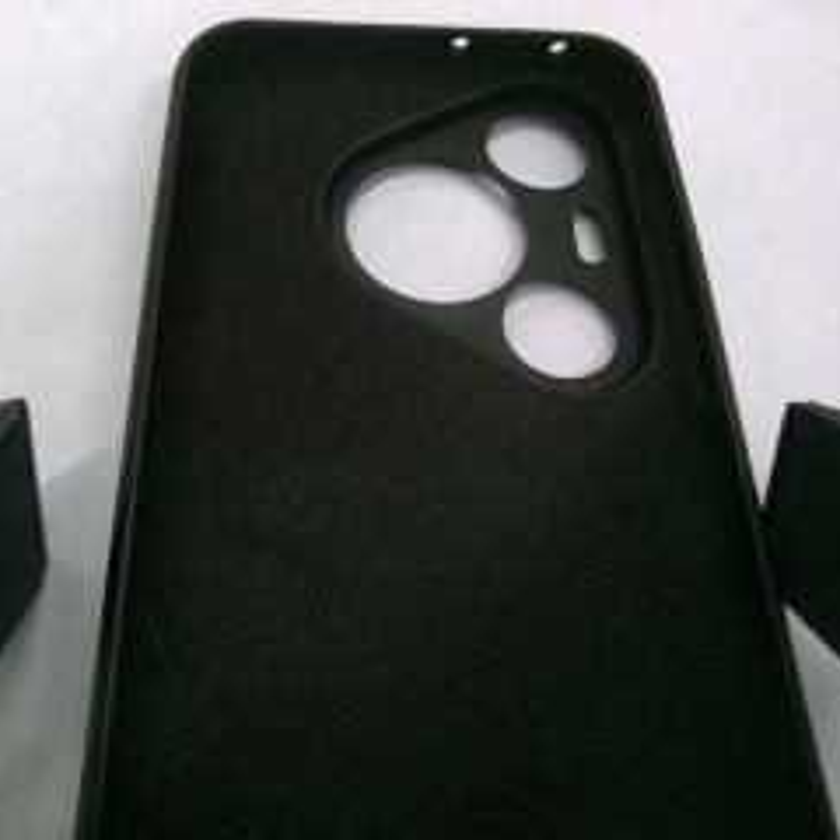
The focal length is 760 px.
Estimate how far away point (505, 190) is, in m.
0.13
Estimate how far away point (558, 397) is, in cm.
10.8
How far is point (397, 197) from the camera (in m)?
0.13
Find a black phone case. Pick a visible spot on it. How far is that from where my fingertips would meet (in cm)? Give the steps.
Where the fingertips would meet: at (386, 434), depth: about 11.2 cm
Black phone case: at (446, 642), depth: about 9.2 cm
Ahead = object depth - fingertip depth = 9.2 - 11.2 = -2.0 cm
Right of the fingertips: about 0.6 cm
Down from the fingertips: about 2.5 cm
Straight-line distance = sqrt(ahead^2 + right^2 + down^2) = sqrt((-2.0)^2 + 0.6^2 + 2.5^2) = 3.3 cm
